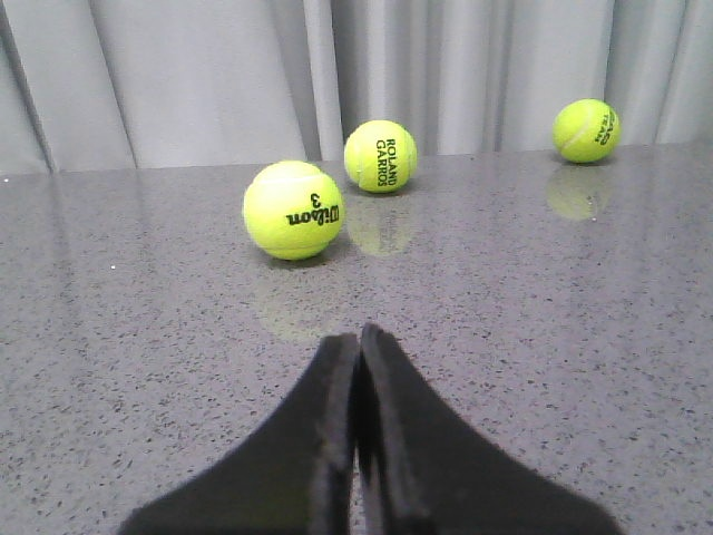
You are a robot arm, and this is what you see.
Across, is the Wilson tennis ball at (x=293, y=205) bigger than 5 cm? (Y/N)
Y
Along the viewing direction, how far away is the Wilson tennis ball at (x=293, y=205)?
About 35 cm.
